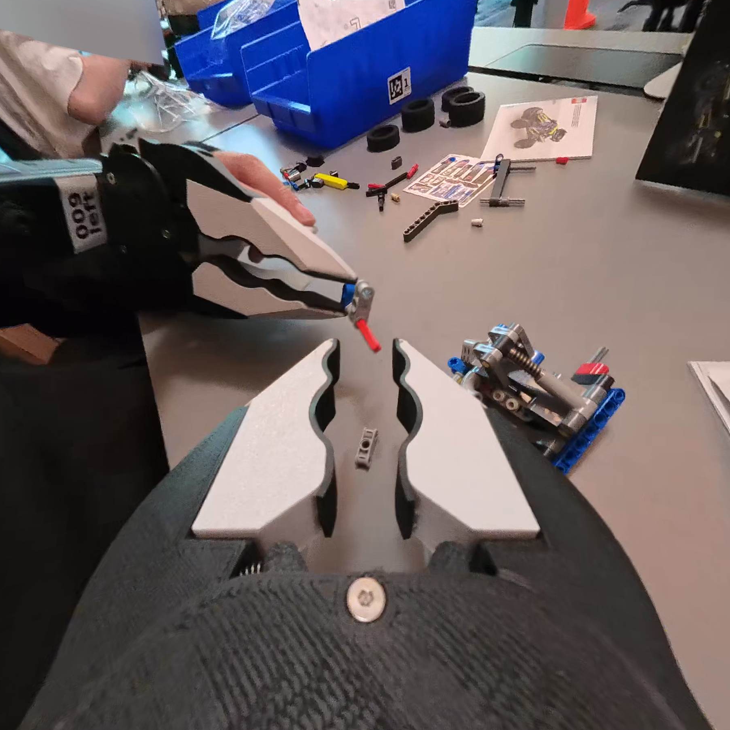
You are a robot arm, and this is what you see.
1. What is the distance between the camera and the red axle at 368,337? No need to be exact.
That's 17 centimetres.
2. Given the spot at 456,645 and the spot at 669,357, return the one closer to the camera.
That's the spot at 456,645.
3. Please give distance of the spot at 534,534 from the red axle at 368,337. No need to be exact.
Straight line: 12 centimetres.
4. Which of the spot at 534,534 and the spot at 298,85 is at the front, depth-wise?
The spot at 534,534 is closer to the camera.
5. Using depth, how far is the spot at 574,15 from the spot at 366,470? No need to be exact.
The distance is about 349 centimetres.
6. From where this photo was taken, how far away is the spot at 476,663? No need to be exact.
The camera is 4 centimetres from the spot at 476,663.
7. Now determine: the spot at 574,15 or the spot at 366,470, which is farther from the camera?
My answer is the spot at 574,15.
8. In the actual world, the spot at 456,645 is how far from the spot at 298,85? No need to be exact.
Best guess: 73 centimetres.
